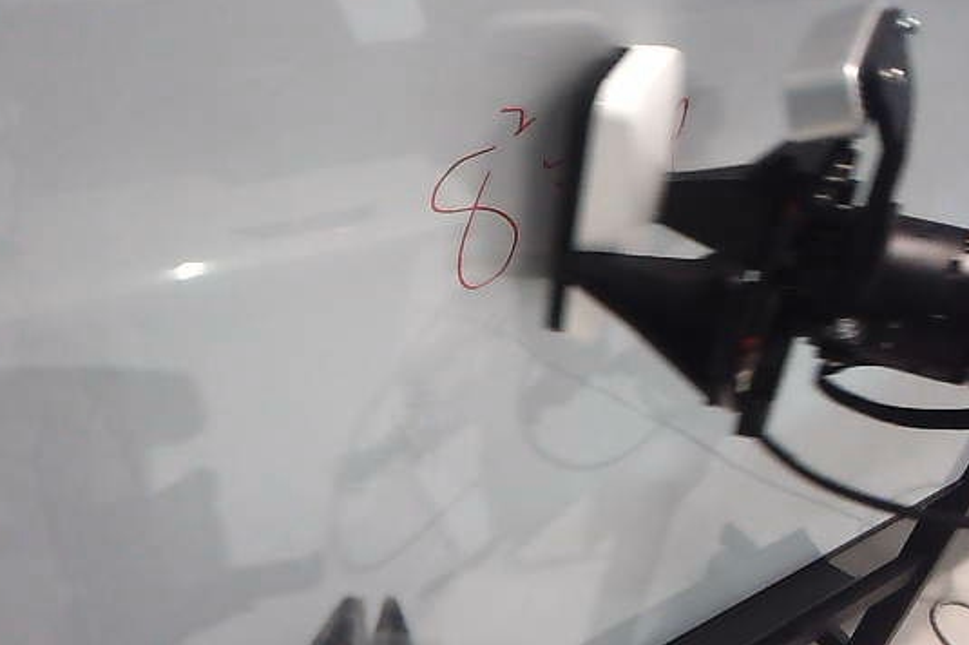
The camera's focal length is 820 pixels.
If the eraser were nudged toward the picture's centre line, which way would it travel, left or right? Left
If the gripper closed right now aiming at the eraser, on which side of the gripper, from the camera's view, would the eraser be left behind, right or left? Right
